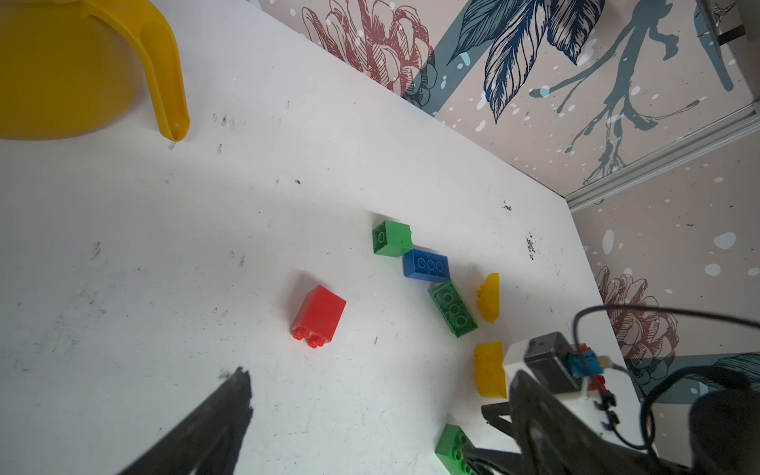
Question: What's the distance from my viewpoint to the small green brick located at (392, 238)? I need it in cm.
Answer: 32.1 cm.

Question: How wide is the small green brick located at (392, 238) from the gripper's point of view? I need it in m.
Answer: 0.049 m.

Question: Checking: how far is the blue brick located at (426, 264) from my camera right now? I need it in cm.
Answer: 35.1 cm.

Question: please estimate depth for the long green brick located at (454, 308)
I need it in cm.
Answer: 34.8 cm.

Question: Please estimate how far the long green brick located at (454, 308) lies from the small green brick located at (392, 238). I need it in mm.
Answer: 122 mm.

